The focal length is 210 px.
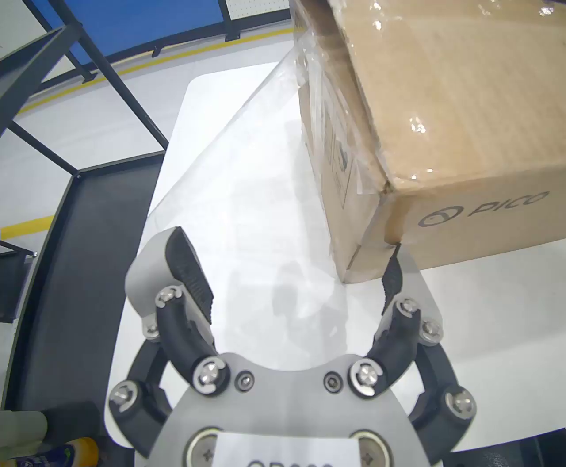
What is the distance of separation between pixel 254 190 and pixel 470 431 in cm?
32.7

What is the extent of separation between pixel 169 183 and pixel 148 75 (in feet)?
7.007

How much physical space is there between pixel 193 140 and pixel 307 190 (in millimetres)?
220

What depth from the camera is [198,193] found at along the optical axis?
0.295m

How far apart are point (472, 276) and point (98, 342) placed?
26.46 inches

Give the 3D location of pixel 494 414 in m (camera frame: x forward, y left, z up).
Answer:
(0.158, -0.178, -0.156)

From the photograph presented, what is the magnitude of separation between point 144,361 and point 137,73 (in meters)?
2.544

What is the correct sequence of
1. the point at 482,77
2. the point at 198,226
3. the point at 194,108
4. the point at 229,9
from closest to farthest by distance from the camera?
1. the point at 482,77
2. the point at 198,226
3. the point at 194,108
4. the point at 229,9

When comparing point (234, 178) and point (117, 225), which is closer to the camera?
point (234, 178)

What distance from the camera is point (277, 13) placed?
5.432 ft

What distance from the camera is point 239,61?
1584 millimetres

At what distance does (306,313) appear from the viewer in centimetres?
21.2

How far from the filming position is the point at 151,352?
3.13 inches

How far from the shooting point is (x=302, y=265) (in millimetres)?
233

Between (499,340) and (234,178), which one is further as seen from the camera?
(234,178)

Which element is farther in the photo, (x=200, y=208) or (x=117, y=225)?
(x=117, y=225)

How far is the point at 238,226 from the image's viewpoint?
0.868 feet

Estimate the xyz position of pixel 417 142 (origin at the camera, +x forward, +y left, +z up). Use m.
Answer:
(0.080, -0.050, 0.036)

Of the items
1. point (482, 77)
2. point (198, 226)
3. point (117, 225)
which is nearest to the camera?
point (482, 77)

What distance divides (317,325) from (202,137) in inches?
13.06

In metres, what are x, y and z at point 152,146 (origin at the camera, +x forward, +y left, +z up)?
(1.291, 0.855, 0.552)

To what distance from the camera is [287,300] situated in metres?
0.220

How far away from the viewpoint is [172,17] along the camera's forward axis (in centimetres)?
159.1
